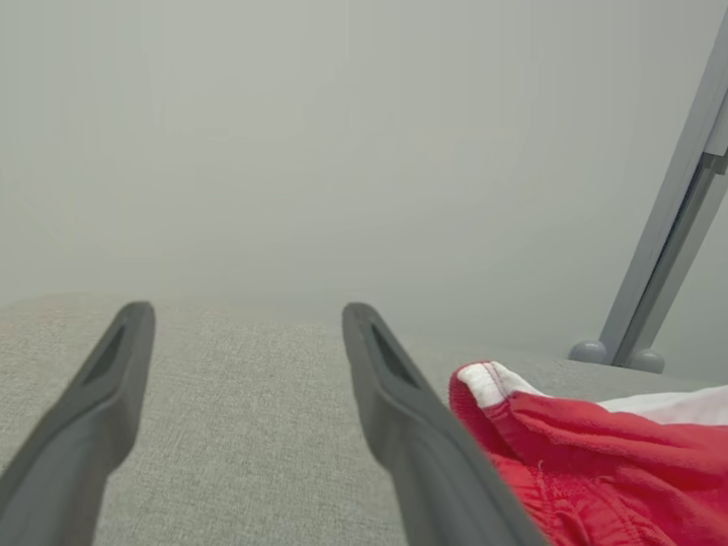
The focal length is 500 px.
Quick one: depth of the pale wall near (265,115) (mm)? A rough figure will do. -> 624 mm.
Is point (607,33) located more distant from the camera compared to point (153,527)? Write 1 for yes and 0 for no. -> 1
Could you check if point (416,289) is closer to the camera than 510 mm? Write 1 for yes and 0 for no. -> 0
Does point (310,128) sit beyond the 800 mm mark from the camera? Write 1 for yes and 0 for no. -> 0
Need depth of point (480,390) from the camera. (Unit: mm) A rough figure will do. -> 244 mm.
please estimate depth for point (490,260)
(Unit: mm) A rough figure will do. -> 683 mm.
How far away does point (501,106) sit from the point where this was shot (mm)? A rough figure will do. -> 609 mm.
